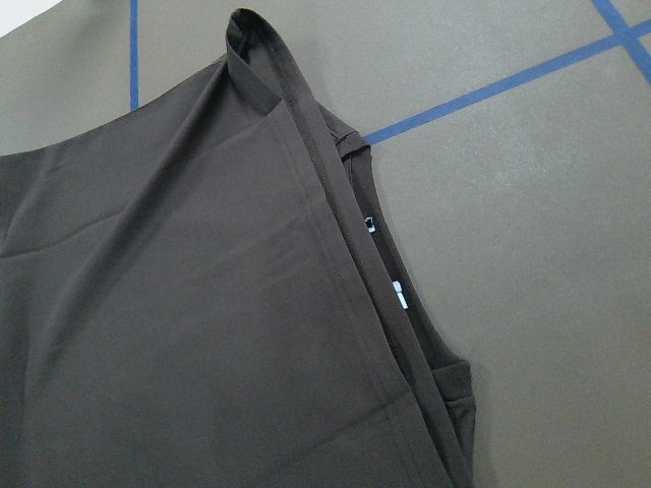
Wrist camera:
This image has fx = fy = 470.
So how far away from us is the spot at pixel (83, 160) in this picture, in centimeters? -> Approximately 46.8 cm
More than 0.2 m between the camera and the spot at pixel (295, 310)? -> Yes
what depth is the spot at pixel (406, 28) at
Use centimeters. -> Approximately 38.2 cm
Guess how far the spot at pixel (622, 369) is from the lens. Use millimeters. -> Approximately 242 mm
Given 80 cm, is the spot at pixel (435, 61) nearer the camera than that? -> Yes
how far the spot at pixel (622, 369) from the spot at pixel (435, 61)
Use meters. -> Approximately 0.245 m
